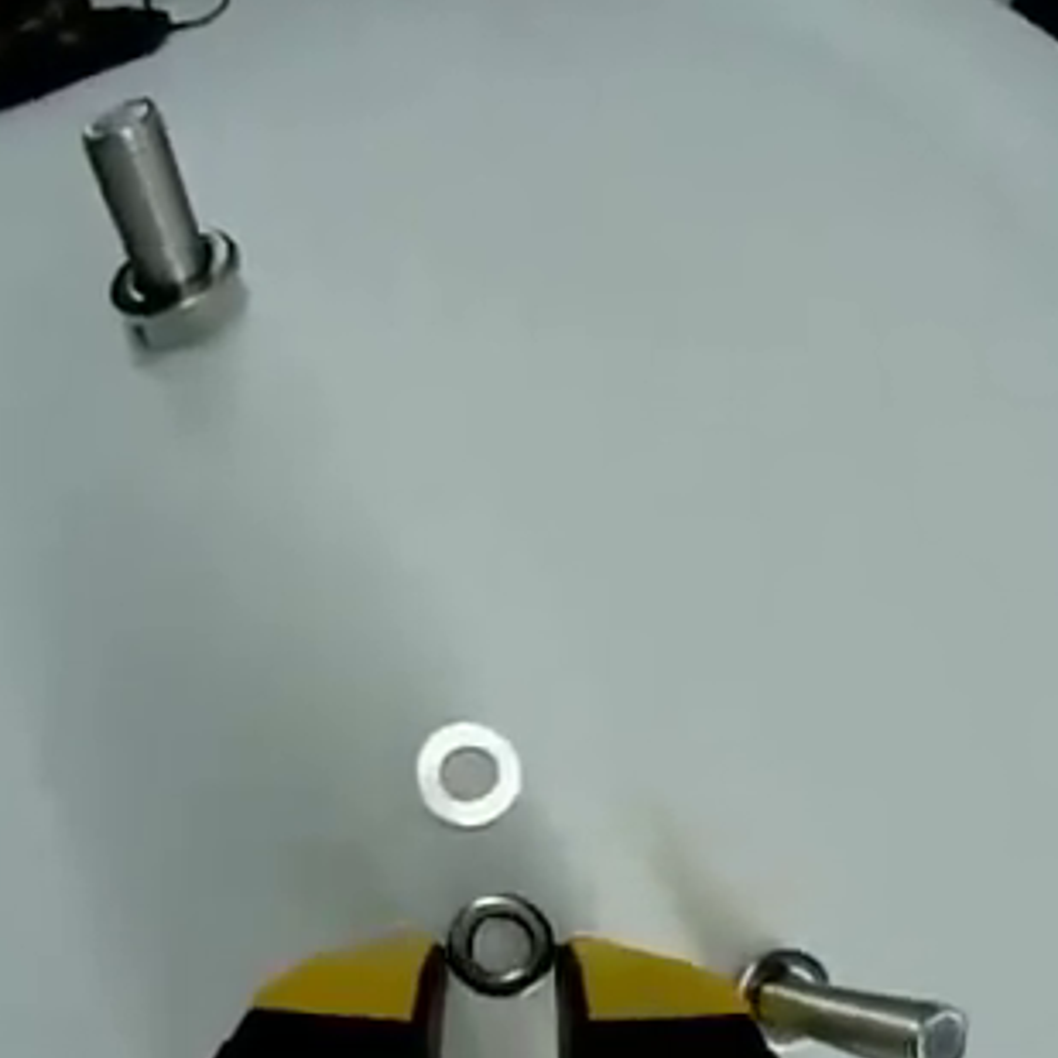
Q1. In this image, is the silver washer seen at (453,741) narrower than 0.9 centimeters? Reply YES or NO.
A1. NO

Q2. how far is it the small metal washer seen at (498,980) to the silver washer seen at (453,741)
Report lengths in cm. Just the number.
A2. 4.6

